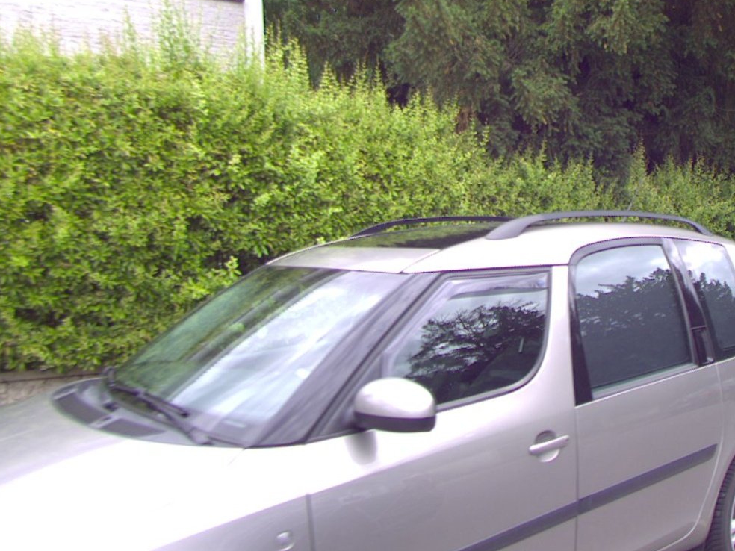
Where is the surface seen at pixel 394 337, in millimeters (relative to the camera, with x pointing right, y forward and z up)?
(150, 3987, -314)

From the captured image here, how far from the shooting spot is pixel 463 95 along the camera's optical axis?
276 inches

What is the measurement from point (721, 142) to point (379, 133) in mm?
4938

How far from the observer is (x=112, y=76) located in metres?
5.17

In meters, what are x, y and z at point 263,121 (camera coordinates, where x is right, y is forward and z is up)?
(-0.74, 5.56, 1.08)

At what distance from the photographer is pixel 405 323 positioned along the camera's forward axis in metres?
3.99

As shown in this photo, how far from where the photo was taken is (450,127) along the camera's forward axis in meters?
8.16

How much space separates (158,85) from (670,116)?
600 centimetres

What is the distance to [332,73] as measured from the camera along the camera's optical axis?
6.04 m

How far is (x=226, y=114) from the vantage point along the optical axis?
5402 millimetres

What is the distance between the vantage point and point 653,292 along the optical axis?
3.02m

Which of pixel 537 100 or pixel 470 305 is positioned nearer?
pixel 470 305

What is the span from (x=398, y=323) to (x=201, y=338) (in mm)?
1109

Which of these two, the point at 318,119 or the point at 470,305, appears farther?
the point at 318,119

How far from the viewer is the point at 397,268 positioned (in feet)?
8.21

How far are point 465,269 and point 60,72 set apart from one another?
3.71 meters

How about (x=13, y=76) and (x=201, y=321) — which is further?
(x=13, y=76)

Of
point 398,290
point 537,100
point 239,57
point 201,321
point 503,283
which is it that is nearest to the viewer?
point 398,290

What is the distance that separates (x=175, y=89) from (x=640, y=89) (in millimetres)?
5176

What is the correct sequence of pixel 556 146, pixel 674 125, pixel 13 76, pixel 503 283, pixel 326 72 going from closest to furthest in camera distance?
pixel 503 283
pixel 13 76
pixel 326 72
pixel 556 146
pixel 674 125

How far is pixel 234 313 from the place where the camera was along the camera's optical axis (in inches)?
128

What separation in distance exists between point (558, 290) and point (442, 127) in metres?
5.63

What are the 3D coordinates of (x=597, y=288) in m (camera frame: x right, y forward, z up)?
(0.90, 2.81, -0.05)
